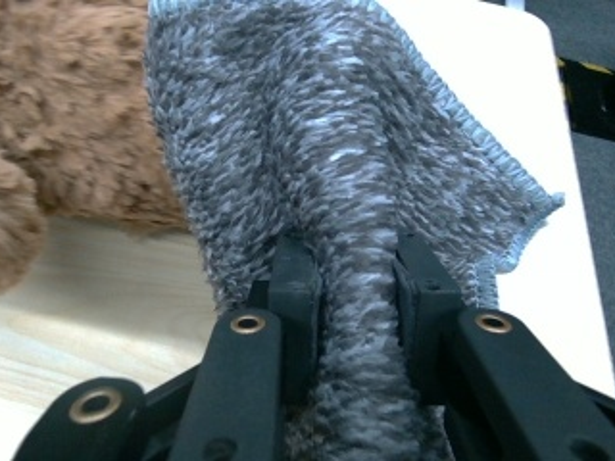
(1) How far away does the spot at (47, 48) sit from the point where this was shot? In millimetres, please. Format: JSON
Solution: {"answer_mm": 165}
(2) Can you tell how far the spot at (585, 246) is from the camera? In millimetres, please. Format: JSON
Solution: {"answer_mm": 254}
(3) Camera distance of the spot at (562, 248)? In millimetres, please. Format: JSON
Solution: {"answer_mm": 251}
(4) What's the range from the camera to the spot at (49, 344)? In millimetres, please. Format: JSON
Solution: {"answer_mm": 191}
(5) Is the distance from the camera to the spot at (579, 202) smaller than the distance from the camera to the spot at (20, 435)? Format: JSON
Solution: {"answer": false}
(6) How far does the camera sit from the spot at (523, 152)? In millimetres, please. Format: JSON
Solution: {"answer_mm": 286}
